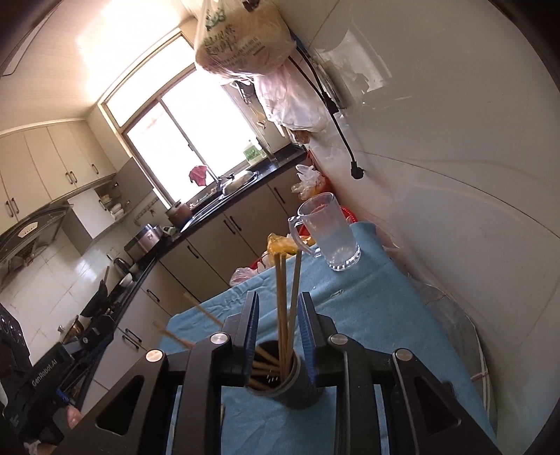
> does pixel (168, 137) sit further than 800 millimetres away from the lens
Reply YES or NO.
YES
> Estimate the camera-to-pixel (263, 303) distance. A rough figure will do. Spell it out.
Four hundred ninety-eight millimetres
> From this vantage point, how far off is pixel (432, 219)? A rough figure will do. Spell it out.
Three hundred thirty-two millimetres
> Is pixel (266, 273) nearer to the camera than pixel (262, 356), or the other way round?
Pixel (262, 356)
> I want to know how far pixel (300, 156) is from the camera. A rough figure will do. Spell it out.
One thousand three hundred twenty-one millimetres
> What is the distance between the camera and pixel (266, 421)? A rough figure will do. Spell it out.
Two hundred fifty millimetres
